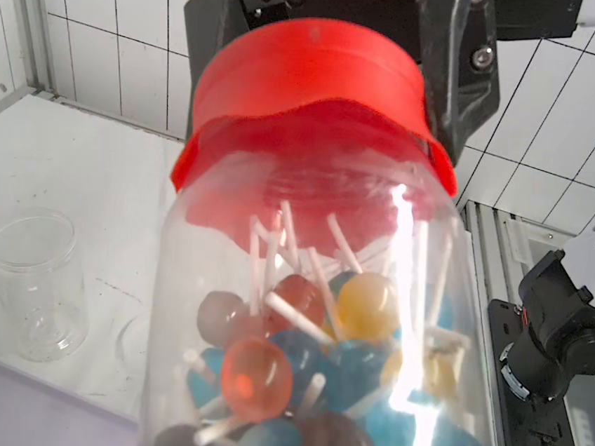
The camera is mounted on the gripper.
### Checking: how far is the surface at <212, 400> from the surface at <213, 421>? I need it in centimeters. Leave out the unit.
0.3

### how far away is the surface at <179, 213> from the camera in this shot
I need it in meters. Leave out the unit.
0.092

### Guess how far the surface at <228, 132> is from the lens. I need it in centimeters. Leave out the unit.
9.5

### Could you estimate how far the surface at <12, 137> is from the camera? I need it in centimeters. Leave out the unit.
63.9

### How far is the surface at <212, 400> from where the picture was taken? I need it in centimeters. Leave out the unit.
7.2

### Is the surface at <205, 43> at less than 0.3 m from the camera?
yes

